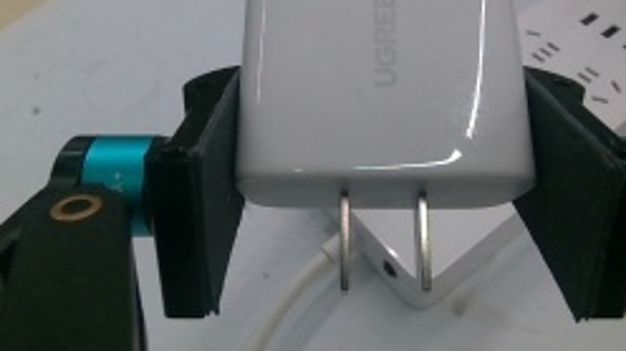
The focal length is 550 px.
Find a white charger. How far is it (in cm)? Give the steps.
Location: (384, 114)
Opposite edges: (241, 101), (523, 101)
Size in pixels = 523 - 241 = 282 px
Physical size ≈ 4.8 cm
Distance from the camera = focal length · physical size / size in pixels = 550 · 4.8 / 282 = 9.4 cm
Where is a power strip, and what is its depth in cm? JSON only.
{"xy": [594, 39], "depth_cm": 30.5}
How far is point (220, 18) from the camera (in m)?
0.387
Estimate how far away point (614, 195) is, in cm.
7.2
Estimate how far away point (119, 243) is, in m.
0.064
